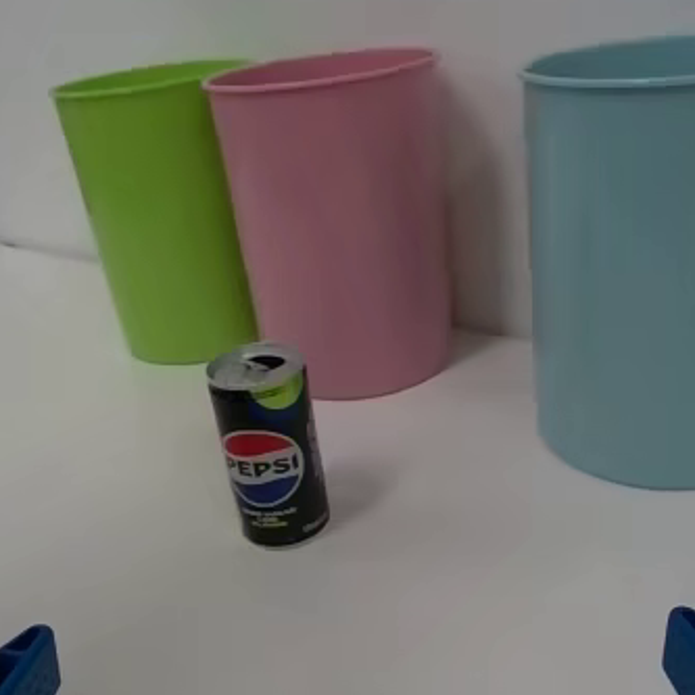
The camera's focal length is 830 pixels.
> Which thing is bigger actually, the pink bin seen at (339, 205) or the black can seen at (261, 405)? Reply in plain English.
It's the pink bin.
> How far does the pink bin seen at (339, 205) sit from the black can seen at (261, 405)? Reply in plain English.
approx 0.177 m
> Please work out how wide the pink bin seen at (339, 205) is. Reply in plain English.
Looks like 0.143 m.
